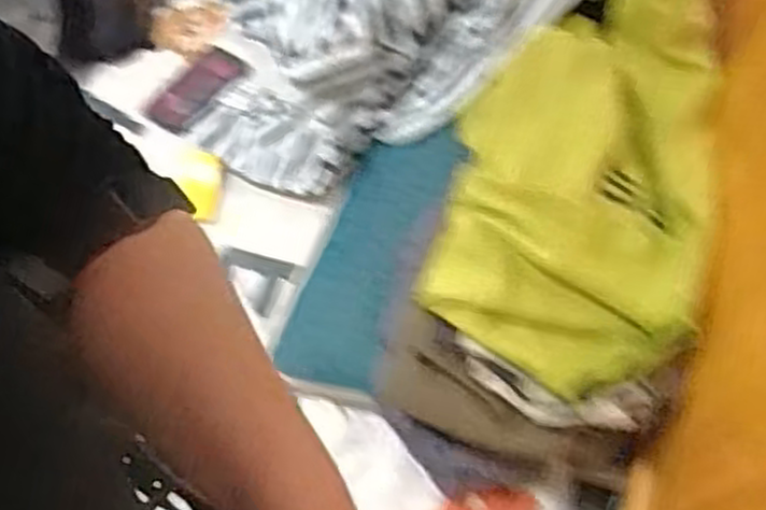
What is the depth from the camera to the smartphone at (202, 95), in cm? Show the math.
Edge pixels: (230, 52), (158, 127)
Real span across the view ~ 14.5 cm
Apparent span = sqrt((230 - 158)**2 + (127 - 52)**2) = 104 px
Focal length ~ 830 px
Depth = focal length * real span / apparent span = 830 * 14.5 / 104 = 115.7 cm
